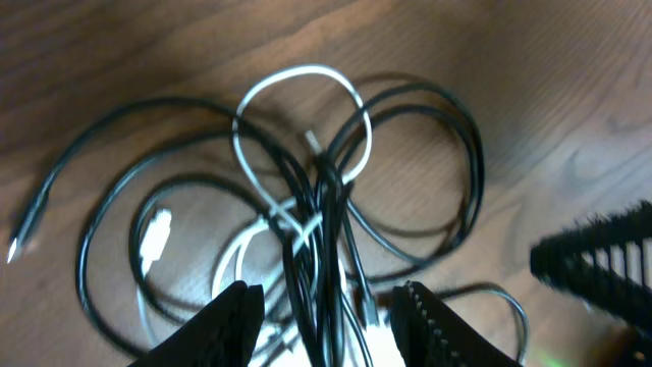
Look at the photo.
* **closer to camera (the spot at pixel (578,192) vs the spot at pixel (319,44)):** the spot at pixel (319,44)
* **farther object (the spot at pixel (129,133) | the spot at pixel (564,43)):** the spot at pixel (564,43)
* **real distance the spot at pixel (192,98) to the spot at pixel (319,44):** 8.3 cm
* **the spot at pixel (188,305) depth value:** 18.5 cm
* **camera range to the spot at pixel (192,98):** 17.9 cm
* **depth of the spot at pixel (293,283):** 20.2 cm
